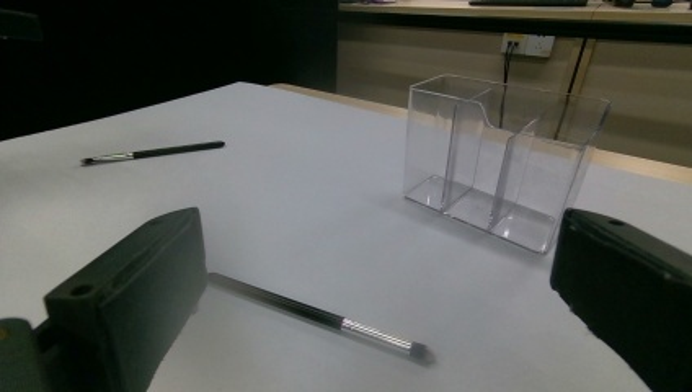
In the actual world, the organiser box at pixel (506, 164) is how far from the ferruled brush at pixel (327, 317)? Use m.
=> 0.158 meters
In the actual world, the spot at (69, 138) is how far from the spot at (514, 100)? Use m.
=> 0.539 meters
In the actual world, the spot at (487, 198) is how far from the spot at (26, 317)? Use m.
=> 0.315 meters
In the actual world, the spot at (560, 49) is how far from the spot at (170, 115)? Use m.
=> 1.313 meters
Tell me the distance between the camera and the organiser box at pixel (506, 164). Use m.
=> 0.244 meters
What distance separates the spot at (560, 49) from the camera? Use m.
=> 1.250 meters
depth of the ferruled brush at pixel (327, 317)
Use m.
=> 0.207 meters
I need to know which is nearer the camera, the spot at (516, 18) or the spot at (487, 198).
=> the spot at (487, 198)
